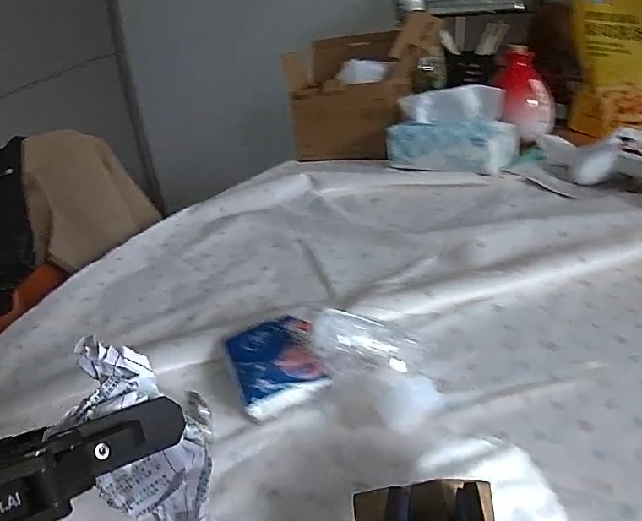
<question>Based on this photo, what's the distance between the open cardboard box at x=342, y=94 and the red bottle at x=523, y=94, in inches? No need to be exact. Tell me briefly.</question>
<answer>Looks like 10 inches.</answer>
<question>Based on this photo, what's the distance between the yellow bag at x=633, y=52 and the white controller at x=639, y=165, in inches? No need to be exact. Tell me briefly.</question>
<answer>Looks like 11 inches.</answer>
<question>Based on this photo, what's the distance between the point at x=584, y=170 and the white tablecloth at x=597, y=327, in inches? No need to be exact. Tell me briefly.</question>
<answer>Looks like 11 inches.</answer>
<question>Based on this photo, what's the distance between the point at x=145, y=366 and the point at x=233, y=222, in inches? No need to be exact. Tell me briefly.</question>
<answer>Looks like 17 inches.</answer>
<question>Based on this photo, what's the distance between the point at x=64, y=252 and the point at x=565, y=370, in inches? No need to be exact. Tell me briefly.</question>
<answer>Looks like 28 inches.</answer>
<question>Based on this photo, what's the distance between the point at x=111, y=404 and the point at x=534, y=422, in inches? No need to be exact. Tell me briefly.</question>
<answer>Looks like 8 inches.</answer>
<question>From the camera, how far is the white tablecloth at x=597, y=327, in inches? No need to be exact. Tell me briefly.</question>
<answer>About 12 inches.</answer>
